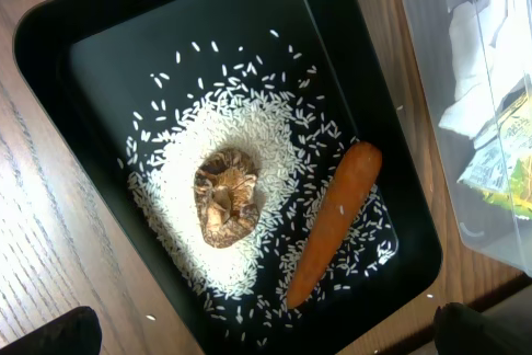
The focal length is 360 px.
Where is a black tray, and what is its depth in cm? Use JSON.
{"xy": [80, 66], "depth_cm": 20.9}
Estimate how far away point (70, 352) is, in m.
0.081
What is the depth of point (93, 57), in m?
0.211
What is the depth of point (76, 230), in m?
0.227
